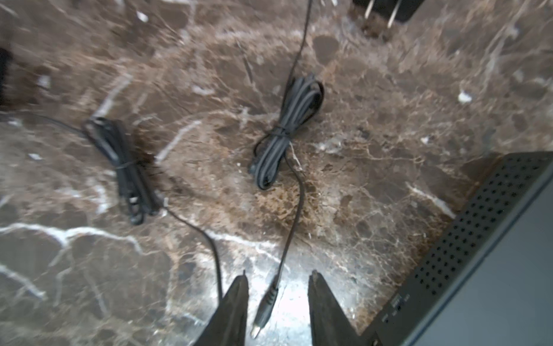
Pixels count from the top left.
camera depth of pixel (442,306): 0.098 m.
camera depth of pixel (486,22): 0.112 m.
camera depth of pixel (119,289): 0.144 m.
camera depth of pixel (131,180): 0.125 m.
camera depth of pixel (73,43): 0.138 m.
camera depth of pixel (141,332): 0.143 m.
